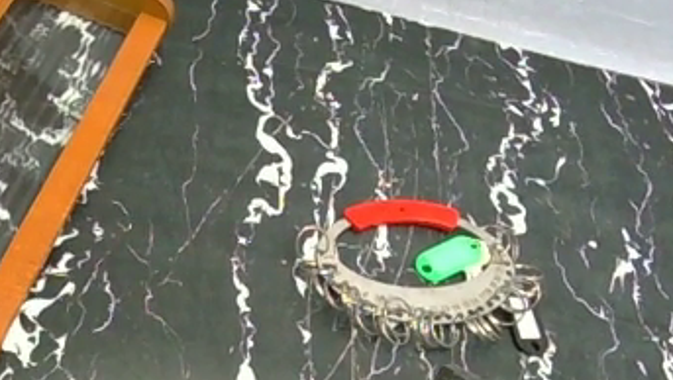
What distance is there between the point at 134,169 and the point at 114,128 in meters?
0.029

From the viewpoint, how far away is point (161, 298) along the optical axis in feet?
1.544

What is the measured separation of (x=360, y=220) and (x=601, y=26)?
319mm

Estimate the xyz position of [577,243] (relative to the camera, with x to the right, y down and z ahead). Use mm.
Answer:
(162, 39, 618)

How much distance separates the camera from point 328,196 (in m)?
0.565

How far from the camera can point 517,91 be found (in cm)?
70.5

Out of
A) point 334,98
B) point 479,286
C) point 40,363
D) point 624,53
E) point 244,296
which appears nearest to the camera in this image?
point 40,363

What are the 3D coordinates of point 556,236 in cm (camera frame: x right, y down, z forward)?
(14.7, 3.3, 61.5)

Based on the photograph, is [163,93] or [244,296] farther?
[163,93]

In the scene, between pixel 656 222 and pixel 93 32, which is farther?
pixel 656 222

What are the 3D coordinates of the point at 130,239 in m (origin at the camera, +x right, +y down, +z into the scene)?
(-0.121, 0.029, 0.488)

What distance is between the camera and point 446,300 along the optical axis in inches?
21.17

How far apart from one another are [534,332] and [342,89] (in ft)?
0.717

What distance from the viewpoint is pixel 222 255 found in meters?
0.505

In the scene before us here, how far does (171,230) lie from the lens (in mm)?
503

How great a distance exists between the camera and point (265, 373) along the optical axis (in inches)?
18.32

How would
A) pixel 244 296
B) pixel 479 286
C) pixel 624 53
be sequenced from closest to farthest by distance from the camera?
pixel 244 296
pixel 479 286
pixel 624 53

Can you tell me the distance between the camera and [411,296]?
53.2 centimetres

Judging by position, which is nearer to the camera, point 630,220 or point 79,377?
point 79,377

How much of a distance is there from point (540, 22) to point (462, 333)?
1.061 ft

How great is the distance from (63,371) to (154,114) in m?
0.200

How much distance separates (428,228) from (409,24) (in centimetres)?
20.9

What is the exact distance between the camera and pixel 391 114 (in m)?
0.638
